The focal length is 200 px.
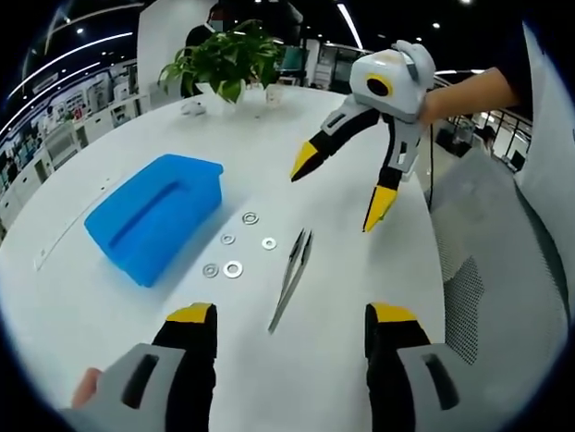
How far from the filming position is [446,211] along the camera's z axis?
0.876 feet

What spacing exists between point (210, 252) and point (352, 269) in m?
0.154

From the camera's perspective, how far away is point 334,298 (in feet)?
0.561

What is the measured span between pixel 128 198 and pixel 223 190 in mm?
143

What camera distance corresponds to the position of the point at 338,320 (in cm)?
15.4

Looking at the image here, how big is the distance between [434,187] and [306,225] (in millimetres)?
291

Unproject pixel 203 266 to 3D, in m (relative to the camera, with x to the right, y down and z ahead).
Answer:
(-0.085, 0.051, 0.183)

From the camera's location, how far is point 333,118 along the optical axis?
20.2 centimetres

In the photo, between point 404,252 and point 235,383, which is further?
point 404,252

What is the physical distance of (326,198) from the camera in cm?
28.3

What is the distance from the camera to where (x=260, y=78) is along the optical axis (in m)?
0.494

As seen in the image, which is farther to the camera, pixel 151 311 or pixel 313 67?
pixel 313 67

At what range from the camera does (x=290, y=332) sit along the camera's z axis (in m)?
0.145

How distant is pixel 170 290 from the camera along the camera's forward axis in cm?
15.7

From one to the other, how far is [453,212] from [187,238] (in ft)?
1.338

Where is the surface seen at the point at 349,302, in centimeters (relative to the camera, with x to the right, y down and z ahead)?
(6.0, 8.2, 16.9)

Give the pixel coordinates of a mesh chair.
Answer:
(471, 291)

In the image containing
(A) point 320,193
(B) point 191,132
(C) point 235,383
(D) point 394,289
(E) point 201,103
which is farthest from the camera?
(E) point 201,103
